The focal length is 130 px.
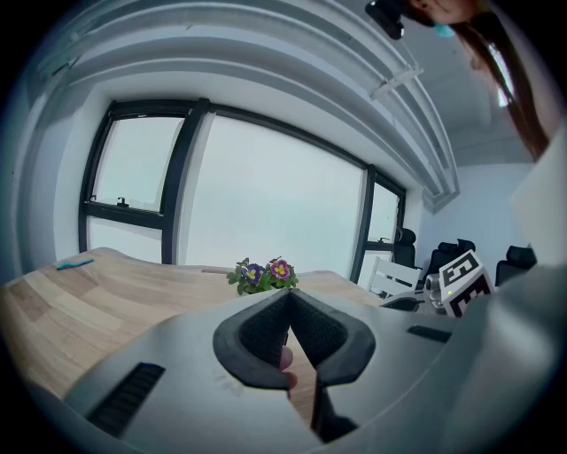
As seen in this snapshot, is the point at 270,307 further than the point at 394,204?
No

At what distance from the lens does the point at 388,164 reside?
1118 millimetres

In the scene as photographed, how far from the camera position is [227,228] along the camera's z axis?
89.4 cm

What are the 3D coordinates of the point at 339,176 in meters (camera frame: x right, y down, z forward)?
(0.512, -0.463, 1.193)

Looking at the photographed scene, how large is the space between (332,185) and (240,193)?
2.656 feet

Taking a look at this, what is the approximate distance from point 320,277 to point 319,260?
0.520 metres

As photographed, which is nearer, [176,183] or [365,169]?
[176,183]

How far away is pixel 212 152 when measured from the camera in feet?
2.635

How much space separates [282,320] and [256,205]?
0.916 meters

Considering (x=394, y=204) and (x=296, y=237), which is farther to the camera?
(x=394, y=204)

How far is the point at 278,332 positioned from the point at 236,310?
3.9cm

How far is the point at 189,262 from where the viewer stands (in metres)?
0.815

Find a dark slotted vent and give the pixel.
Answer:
(123,400)

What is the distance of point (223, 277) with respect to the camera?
0.519m

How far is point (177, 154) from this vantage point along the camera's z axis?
63.9 cm

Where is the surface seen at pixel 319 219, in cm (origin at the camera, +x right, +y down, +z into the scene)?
(28.9, -4.9, 115.0)

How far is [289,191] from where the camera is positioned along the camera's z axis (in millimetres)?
1028

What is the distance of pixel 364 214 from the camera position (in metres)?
1.287
